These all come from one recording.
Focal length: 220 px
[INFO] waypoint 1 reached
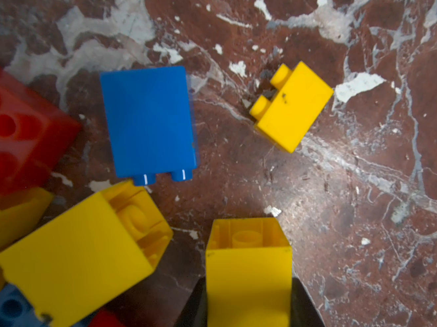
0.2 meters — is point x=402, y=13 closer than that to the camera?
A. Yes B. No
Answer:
A
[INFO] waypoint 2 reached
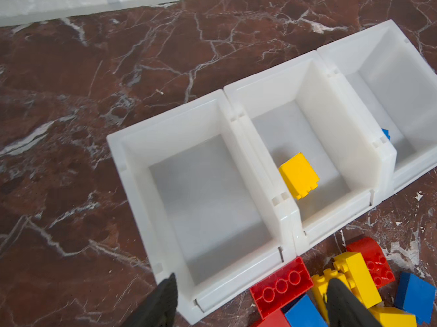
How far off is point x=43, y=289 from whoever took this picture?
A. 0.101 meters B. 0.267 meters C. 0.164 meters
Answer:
B
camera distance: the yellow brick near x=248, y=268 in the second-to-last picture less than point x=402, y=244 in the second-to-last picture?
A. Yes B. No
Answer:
A
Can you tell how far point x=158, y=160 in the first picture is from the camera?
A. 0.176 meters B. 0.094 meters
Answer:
B
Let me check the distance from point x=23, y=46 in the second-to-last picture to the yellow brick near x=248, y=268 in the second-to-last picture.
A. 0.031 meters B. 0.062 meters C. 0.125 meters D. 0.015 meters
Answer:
C
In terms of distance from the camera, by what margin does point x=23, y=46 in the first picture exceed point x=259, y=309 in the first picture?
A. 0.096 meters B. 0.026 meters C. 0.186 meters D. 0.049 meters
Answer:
B
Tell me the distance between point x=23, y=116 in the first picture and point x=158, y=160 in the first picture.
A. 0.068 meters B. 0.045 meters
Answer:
B
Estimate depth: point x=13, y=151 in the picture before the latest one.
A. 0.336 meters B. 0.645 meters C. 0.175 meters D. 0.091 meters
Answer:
D
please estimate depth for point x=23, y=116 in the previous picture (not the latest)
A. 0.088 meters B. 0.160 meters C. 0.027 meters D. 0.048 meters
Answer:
A
